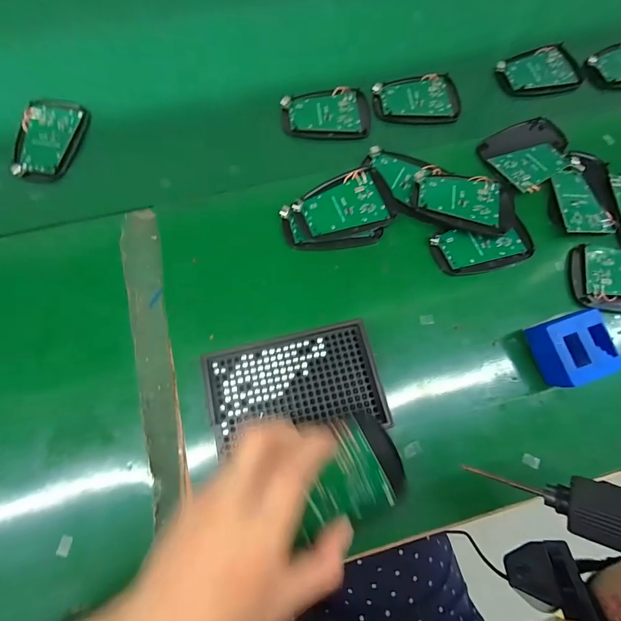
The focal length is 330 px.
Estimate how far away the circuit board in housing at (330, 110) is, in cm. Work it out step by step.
Opposite edges: (281, 112), (370, 112)
Actual size ≈ 10.0 cm
Apparent size = 370 - 281 = 89 px
Depth = focal length × actual size / apparent size = 330 × 10.0 / 89 = 37.1 cm
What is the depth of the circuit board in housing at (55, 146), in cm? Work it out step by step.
Opposite edges: (61, 100), (39, 182)
Actual size ≈ 9.1 cm
Apparent size = √((61 - 39)² + (182 - 100)²) = 85 px
Depth = focal length × actual size / apparent size = 330 × 9.1 / 85 = 35.3 cm
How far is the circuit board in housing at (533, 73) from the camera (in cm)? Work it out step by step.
Opposite edges: (498, 83), (577, 63)
Actual size ≈ 9.7 cm
Apparent size = √((577 - 498)² + (83 - 63)²) = 81 px
Depth = focal length × actual size / apparent size = 330 × 9.7 / 81 = 39.5 cm
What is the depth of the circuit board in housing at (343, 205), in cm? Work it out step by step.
Opposite edges: (299, 227), (387, 190)
Actual size ≈ 9.4 cm
Apparent size = √((387 - 299)² + (227 - 190)²) = 95 px
Depth = focal length × actual size / apparent size = 330 × 9.4 / 95 = 32.7 cm
